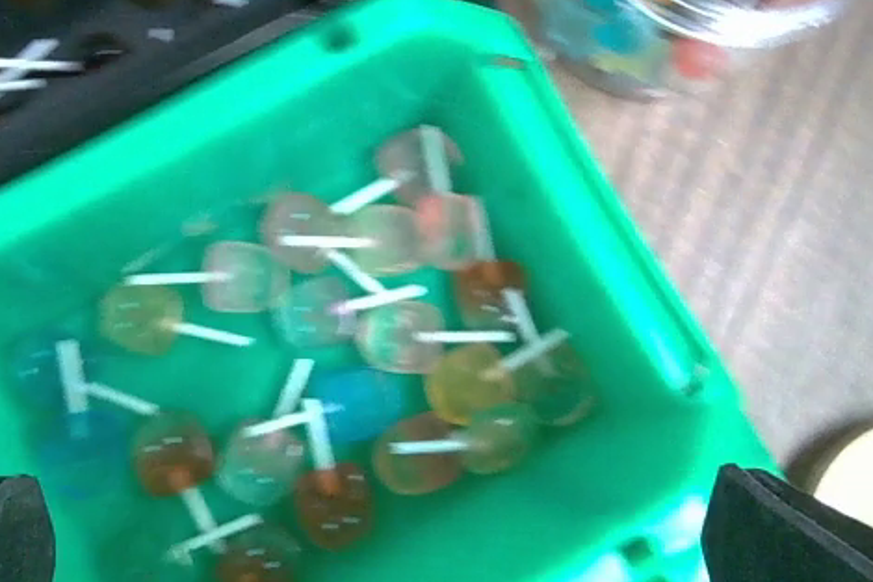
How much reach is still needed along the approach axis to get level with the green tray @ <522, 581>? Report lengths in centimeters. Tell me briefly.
Looks like 2.4 cm.

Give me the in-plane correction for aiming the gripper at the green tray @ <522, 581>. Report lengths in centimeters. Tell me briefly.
About 2.7 cm to the right and 4.0 cm down.

